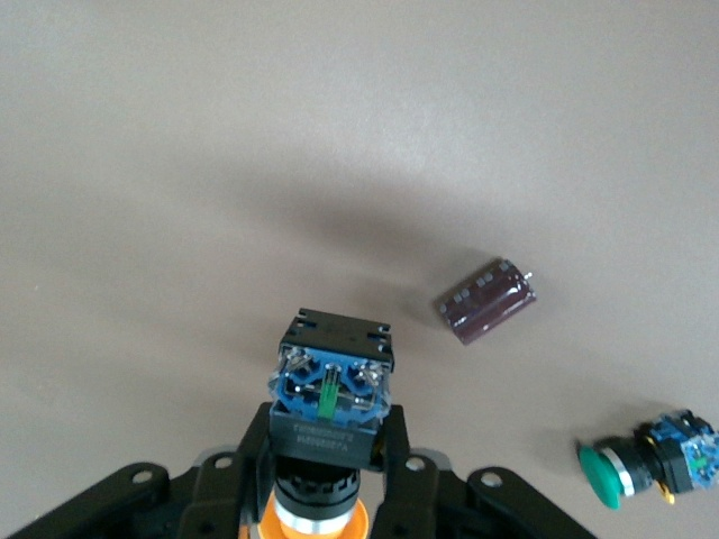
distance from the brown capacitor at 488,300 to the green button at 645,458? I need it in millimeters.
149

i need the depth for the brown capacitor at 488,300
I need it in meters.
0.250

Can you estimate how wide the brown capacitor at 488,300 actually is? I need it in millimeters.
36

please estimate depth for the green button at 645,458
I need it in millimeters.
272

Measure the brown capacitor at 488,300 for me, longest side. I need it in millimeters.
53

